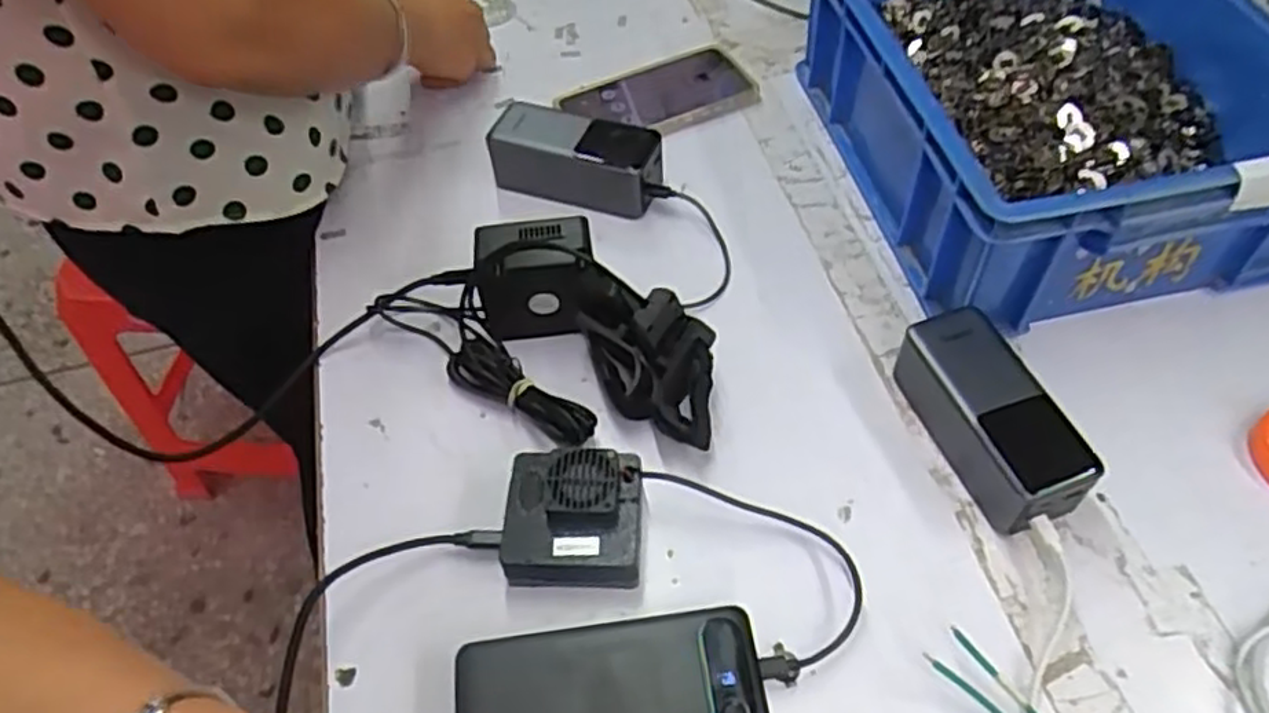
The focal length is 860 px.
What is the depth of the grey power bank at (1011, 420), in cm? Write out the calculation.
Edges: (926, 319), (1062, 516)
True size across the view: about 14.5 cm
Size in the image = sqrt((1062 - 926)^2 + (516 - 319)^2) = 239 px
Distance from the camera = focal length * true size / size in the image = 860 * 14.5 / 239 = 52.2 cm
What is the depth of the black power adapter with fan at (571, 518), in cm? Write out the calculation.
Edges: (499, 532), (643, 532)
True size across the view: about 8.3 cm
Size in the image = 643 - 499 = 144 px
Distance from the camera = focal length * true size / size in the image = 860 * 8.3 / 144 = 49.6 cm
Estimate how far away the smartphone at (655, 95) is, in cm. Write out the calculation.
Edges: (562, 110), (729, 55)
True size across the view: about 15.4 cm
Size in the image = sqrt((729 - 562)^2 + (110 - 55)^2) = 176 px
Distance from the camera = focal length * true size / size in the image = 860 * 15.4 / 176 = 75.2 cm
